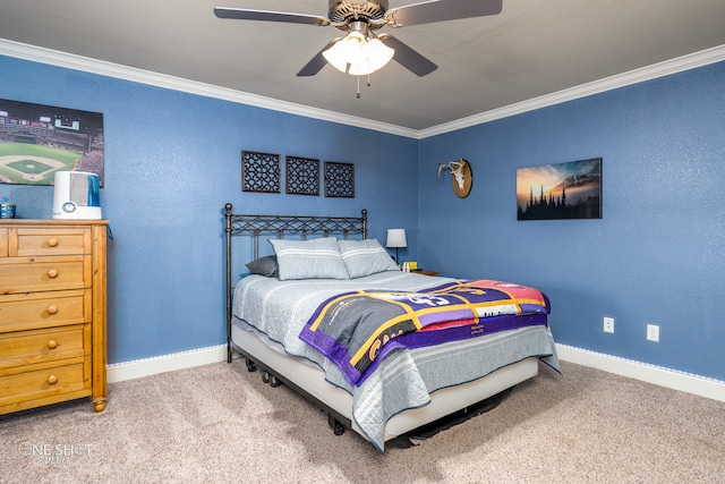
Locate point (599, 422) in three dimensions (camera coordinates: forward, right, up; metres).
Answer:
(2.38, 1.46, -1.10)

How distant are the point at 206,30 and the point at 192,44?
0.85 feet

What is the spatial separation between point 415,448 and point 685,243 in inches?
98.8

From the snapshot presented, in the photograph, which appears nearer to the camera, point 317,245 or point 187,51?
point 187,51

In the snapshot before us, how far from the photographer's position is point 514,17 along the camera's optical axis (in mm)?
2309

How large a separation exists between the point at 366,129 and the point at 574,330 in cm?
299

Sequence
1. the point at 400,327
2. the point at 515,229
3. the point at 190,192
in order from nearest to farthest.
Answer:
the point at 400,327 < the point at 190,192 < the point at 515,229

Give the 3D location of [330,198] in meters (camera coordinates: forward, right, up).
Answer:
(4.25, -0.35, 0.47)

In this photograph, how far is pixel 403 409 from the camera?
1.90 m

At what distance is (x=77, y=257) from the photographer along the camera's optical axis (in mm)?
2441

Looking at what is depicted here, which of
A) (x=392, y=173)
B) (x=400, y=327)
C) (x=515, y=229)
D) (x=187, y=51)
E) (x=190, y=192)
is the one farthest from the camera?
(x=392, y=173)

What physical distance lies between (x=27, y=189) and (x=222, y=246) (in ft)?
4.60

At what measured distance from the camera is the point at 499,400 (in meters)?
2.68

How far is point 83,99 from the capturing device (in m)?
2.90

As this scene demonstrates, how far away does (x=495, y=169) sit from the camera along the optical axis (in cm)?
415

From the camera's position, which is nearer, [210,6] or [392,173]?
[210,6]

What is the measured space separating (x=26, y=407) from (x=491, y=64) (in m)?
3.82

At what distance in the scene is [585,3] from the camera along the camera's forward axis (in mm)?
2166

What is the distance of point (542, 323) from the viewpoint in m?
2.75

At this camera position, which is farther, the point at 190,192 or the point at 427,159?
the point at 427,159

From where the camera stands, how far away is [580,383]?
9.80 feet

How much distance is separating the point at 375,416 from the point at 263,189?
256cm

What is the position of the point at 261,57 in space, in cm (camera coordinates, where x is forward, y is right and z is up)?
(283, -74, 134)
